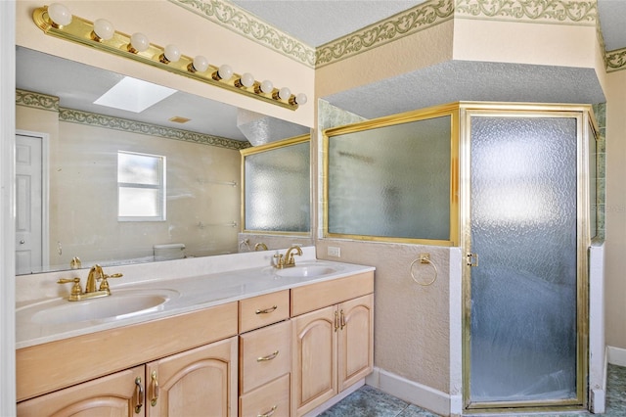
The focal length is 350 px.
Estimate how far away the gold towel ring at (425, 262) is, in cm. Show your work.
Opposite edges: (423, 252), (423, 286)
Real size ≈ 20.5 cm
Size in the image = 286 - 252 = 34 px
Depth = focal length × real size / size in the image = 350 × 20.5 / 34 = 211.0 cm
